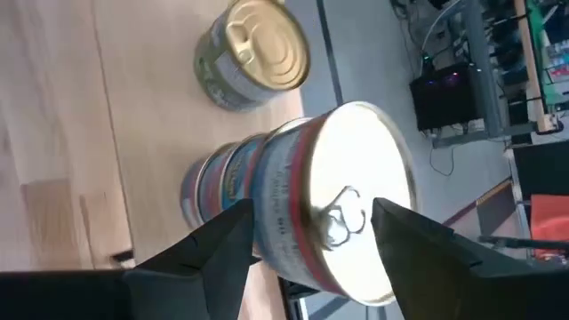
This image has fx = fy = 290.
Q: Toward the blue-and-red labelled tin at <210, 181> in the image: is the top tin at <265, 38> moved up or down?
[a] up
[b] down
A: [b] down
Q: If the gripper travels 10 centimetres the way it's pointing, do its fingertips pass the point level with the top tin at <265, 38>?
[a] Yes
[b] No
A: [b] No
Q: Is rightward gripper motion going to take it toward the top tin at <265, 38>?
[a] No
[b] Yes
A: [a] No
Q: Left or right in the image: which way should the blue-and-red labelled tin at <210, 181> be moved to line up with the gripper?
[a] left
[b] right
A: [b] right
